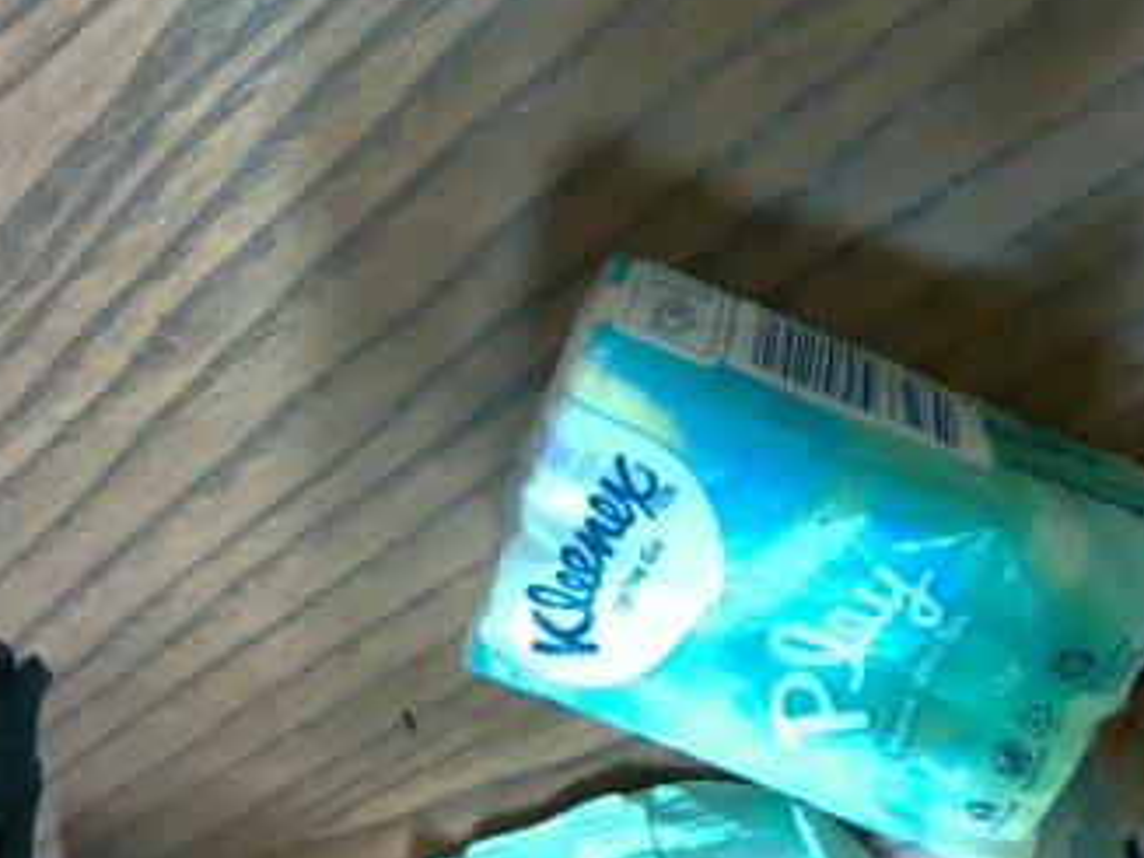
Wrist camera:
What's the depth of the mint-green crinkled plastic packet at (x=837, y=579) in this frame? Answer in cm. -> 12.7
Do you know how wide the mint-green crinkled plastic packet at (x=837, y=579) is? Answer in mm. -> 74
